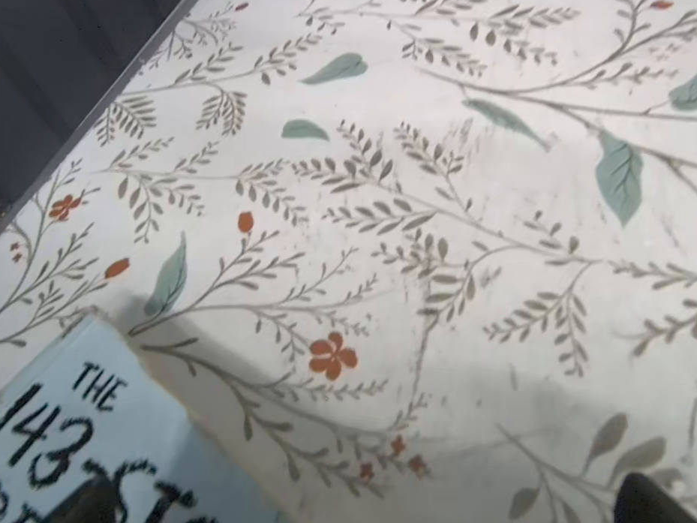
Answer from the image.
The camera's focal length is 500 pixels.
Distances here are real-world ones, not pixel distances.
Measure the spot at <529, 502> to the spot at <171, 477>, straight line. Round it.
Answer: Approx. 0.09 meters.
camera to the spot at <342, 412> distance pls
Round it.
Answer: Approx. 0.15 meters.
depth of the spot at <171, 477>
Round it.
Answer: Approx. 0.12 meters.
What's the distance from my viewpoint to the spot at <302, 370>? Round it.
Answer: Approx. 0.16 meters.
Tell me which of the spot at <240, 410> and the spot at <529, 502> sits nearer to the lens.
Answer: The spot at <529, 502>.
Work out which of the spot at <328, 370> and the spot at <554, 160> is closer to the camera.
Answer: The spot at <328, 370>.
Tell me how far it is between the spot at <342, 412> and the spot at <240, 410>. Round it.
Answer: Approx. 0.03 meters.
Kindly provide the distance between the spot at <302, 370> and the spot at <554, 160>. Round it.
Answer: Approx. 0.11 meters.
